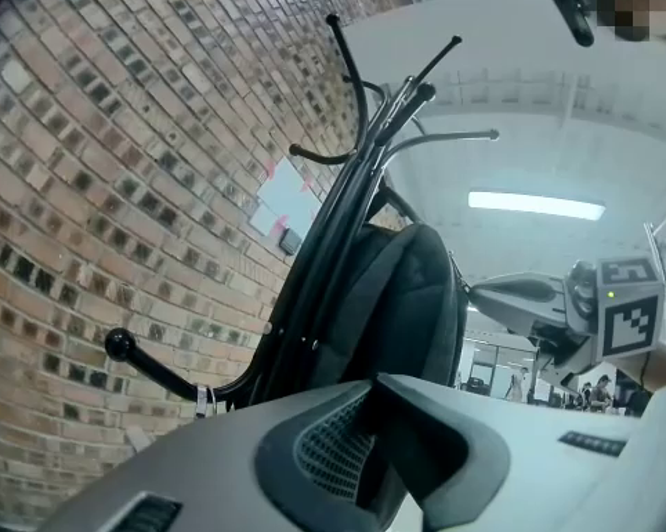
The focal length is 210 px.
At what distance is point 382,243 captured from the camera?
28.6 centimetres

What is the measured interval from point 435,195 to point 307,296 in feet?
7.45

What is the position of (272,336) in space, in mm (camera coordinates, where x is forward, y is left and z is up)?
(184, 56, -63)

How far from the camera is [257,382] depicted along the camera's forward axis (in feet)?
0.57

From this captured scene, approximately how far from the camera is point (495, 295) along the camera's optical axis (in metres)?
0.18

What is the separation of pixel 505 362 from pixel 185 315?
14.600 feet

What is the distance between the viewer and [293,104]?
75.4 cm

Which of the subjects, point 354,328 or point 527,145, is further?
point 527,145

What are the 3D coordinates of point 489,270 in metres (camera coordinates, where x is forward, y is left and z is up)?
(2.673, -2.416, -0.040)

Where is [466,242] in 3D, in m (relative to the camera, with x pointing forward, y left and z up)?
(2.419, -1.762, 0.338)

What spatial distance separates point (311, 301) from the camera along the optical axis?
0.678 ft

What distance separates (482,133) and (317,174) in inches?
29.93

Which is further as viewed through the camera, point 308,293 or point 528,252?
point 528,252

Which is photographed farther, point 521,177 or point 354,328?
point 521,177

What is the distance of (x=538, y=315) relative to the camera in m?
0.13

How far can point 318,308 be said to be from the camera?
8.19 inches

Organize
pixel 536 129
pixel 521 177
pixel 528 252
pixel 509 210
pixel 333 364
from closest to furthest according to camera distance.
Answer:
pixel 333 364 < pixel 536 129 < pixel 521 177 < pixel 509 210 < pixel 528 252

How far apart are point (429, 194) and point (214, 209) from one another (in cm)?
208.5

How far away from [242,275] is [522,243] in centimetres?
292.1

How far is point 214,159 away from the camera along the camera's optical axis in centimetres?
58.1

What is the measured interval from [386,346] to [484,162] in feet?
6.62

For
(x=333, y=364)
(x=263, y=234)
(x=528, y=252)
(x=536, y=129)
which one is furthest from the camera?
(x=528, y=252)

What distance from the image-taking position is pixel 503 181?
1466 millimetres
